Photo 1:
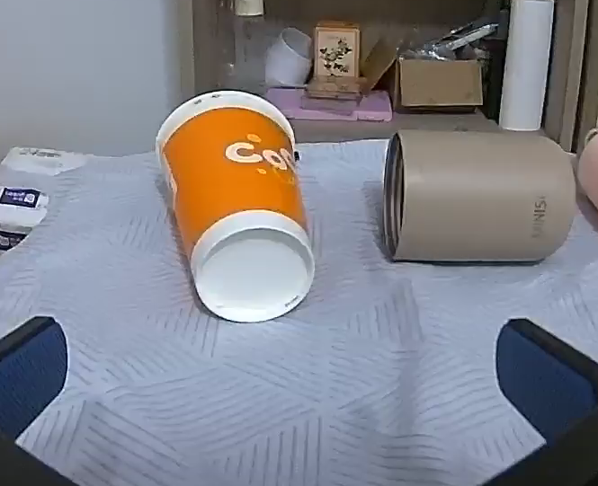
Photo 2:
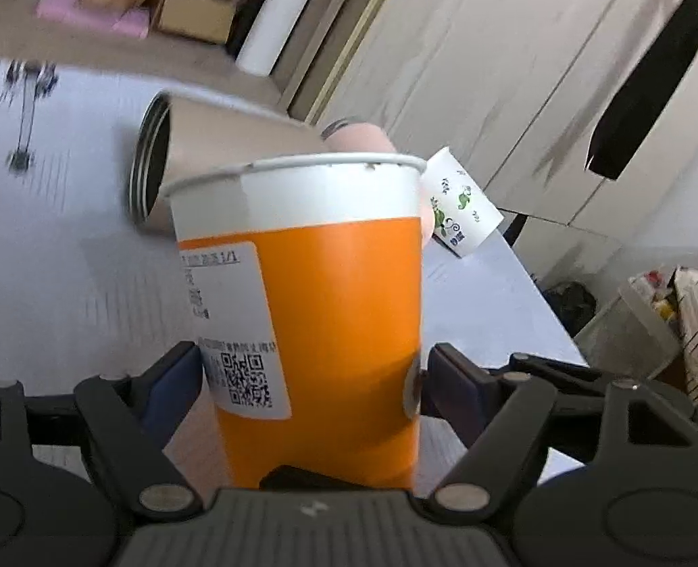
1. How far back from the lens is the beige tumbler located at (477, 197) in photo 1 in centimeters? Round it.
35 cm.
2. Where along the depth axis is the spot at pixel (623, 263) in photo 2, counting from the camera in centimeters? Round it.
138 cm.
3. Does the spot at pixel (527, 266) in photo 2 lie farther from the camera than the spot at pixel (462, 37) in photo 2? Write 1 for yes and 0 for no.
1
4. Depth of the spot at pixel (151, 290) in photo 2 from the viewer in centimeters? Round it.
23 cm.
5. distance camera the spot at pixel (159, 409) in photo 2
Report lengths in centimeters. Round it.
11 cm.
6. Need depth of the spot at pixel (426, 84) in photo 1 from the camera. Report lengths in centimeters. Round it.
87 cm.
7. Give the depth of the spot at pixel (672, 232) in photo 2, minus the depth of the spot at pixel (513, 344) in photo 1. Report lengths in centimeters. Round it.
112 cm.
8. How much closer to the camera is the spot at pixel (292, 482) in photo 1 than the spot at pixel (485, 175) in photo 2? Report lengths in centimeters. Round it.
65 cm.
